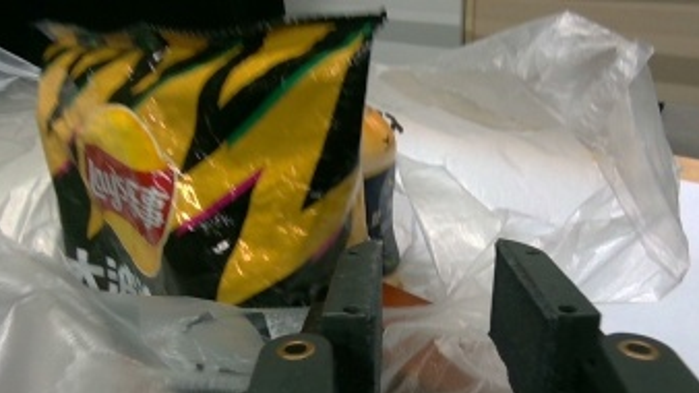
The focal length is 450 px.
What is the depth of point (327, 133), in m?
0.108
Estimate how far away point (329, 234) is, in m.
0.122
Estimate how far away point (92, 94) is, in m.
0.151
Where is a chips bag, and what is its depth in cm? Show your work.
Position in the image: (201, 127)
Endpoints: (209, 36), (209, 298)
Size in the image = 298 - 36 = 262 px
Real size ≈ 7.7 cm
Distance from the camera = focal length * real size / size in the image = 450 * 7.7 / 262 = 13.2 cm
